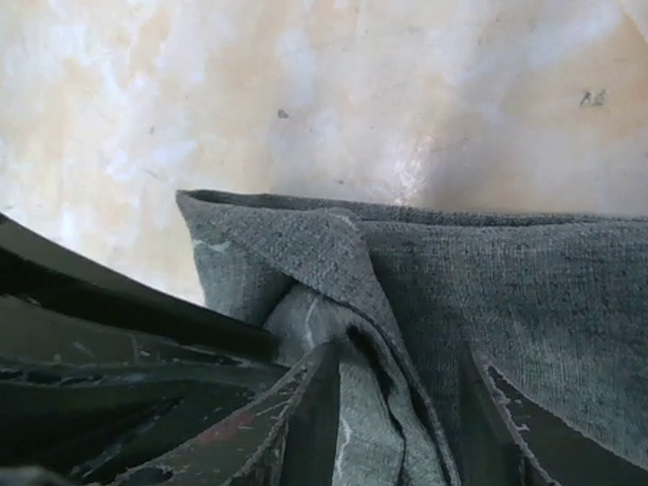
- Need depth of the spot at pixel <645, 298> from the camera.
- 13.3 cm
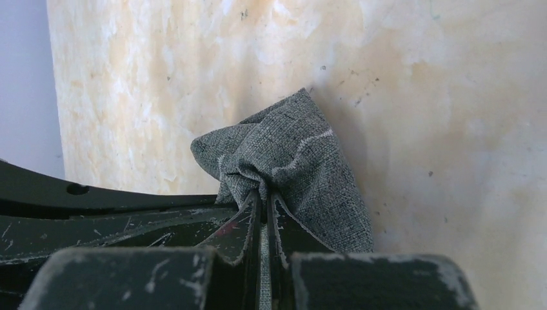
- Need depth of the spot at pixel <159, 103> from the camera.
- 25.0 cm
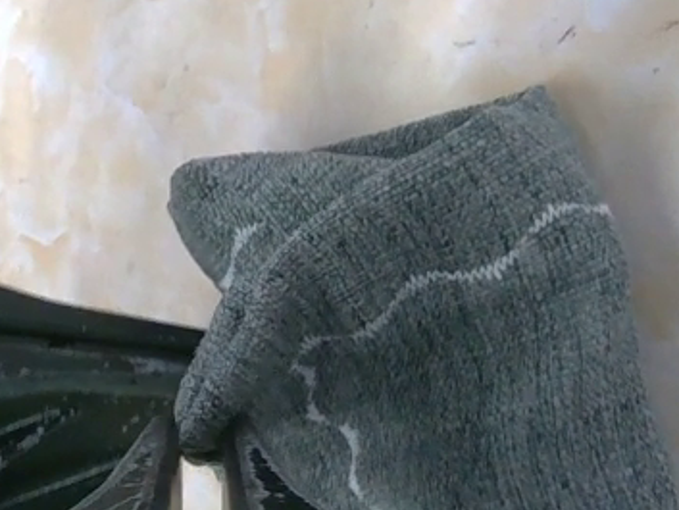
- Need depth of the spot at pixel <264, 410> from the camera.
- 14.2 cm
